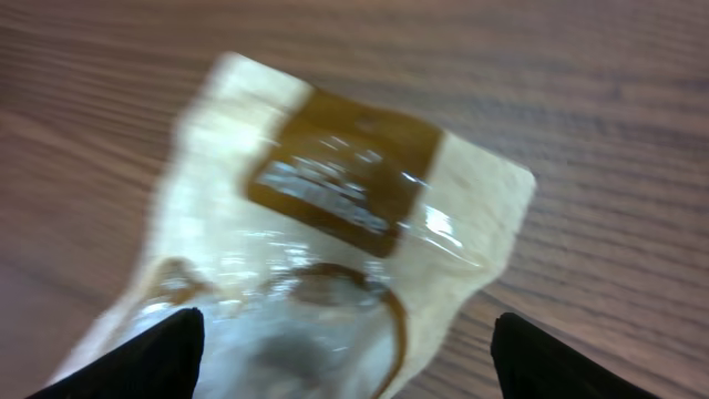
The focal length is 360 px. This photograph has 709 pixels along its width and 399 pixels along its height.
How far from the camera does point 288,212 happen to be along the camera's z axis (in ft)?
0.473

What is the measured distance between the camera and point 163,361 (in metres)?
0.075

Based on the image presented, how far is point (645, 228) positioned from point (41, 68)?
1.003ft

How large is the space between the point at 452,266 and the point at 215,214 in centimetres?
10.1

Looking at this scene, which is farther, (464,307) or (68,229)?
(68,229)

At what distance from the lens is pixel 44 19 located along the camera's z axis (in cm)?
19.4

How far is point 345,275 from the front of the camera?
0.141 meters

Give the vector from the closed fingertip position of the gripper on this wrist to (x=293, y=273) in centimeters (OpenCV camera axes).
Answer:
(-2.3, -0.5, 4.7)

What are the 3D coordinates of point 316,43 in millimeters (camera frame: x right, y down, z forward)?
(-17, -75, 174)

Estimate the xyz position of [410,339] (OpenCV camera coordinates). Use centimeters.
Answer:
(2.5, 5.9, 14.9)

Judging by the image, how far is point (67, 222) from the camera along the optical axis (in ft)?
0.600

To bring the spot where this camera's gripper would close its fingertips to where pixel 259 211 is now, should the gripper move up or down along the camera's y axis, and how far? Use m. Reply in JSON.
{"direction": "up", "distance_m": 0.029}

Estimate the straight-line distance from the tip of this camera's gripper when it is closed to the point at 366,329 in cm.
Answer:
5.0

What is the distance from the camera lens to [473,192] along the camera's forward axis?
149 millimetres

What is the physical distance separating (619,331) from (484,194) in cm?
8.1

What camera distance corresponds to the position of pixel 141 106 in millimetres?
183

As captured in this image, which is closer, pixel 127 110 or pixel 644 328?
pixel 644 328

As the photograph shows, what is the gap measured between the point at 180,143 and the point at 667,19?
0.757 ft

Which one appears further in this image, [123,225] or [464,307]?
[123,225]

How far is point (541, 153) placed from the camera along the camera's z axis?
0.519ft

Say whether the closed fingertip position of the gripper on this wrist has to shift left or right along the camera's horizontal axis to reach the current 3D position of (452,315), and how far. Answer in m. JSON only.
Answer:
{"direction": "right", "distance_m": 0.044}

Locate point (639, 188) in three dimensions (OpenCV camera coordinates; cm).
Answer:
(12.4, -0.4, 15.2)

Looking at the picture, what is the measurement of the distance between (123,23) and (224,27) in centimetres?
5.7

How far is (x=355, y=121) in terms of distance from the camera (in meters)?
0.155

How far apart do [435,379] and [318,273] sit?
2.83 inches
